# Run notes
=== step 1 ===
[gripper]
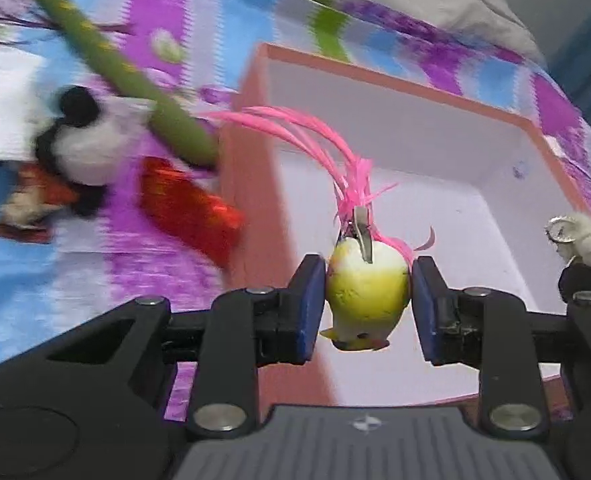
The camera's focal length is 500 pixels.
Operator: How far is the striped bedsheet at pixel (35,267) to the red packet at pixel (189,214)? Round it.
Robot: Roughly 13 centimetres
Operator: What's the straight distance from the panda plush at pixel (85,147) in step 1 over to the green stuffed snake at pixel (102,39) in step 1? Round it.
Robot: Roughly 17 centimetres
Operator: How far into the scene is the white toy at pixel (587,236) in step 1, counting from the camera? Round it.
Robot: Roughly 19 centimetres
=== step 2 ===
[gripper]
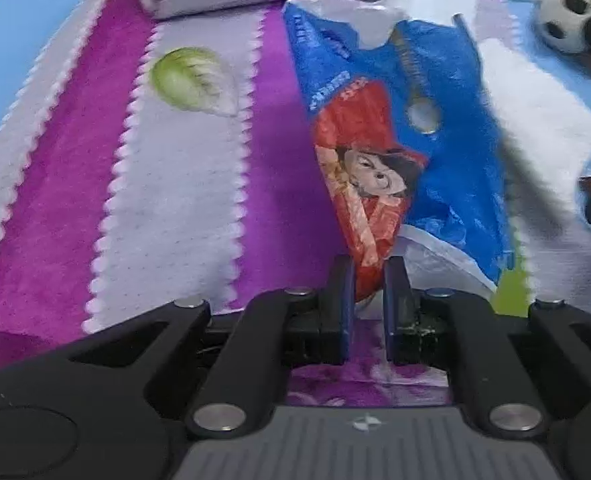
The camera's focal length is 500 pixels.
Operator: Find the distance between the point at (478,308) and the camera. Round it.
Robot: Roughly 10 centimetres
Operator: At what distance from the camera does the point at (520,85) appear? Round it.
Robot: Roughly 30 centimetres
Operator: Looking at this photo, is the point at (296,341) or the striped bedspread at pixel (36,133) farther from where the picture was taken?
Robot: The striped bedspread at pixel (36,133)
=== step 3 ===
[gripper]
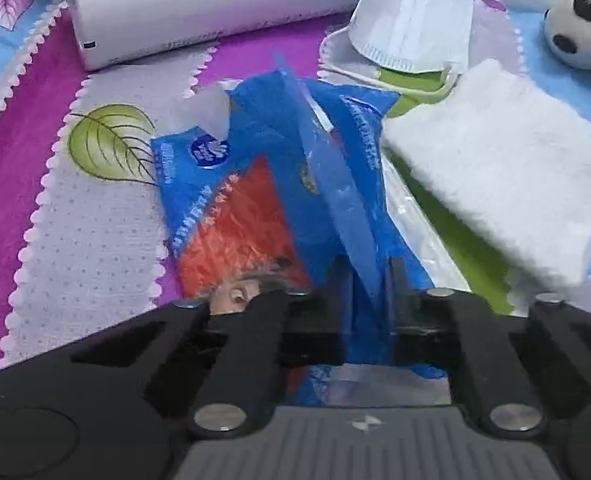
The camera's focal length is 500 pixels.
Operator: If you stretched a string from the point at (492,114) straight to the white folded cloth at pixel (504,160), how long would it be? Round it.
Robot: Roughly 3 centimetres
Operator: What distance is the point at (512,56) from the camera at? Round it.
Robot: Roughly 30 centimetres
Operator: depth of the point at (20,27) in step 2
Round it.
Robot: Roughly 24 centimetres
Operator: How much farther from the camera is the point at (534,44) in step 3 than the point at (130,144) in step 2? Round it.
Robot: 9 centimetres
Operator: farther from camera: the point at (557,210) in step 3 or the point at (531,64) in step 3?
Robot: The point at (531,64) in step 3
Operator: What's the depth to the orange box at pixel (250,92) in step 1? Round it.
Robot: Roughly 38 centimetres
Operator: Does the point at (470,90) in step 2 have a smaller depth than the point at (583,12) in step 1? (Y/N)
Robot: Y
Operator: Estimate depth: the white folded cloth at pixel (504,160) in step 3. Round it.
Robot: Roughly 23 centimetres
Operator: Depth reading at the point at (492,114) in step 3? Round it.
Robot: Roughly 25 centimetres
